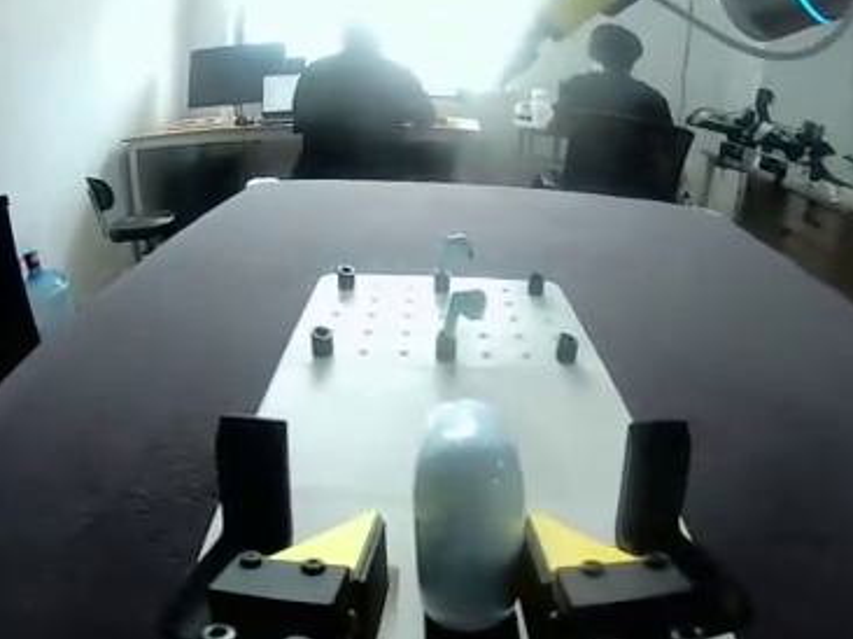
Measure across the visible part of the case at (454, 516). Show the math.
Physical size ≈ 2.3 cm
Edges: (413, 516), (525, 516)
Size in pixels = 525 − 413 = 112 px
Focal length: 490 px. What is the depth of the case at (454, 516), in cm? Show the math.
Depth = focal length × physical size / size in pixels = 490 × 2.3 / 112 = 10.1 cm
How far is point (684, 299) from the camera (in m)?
0.342
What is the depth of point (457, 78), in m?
2.402
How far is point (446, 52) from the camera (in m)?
2.343
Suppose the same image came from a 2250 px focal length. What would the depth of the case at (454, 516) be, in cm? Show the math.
Depth = focal length × physical size / size in pixels = 2250 × 2.3 / 112 = 46.2 cm
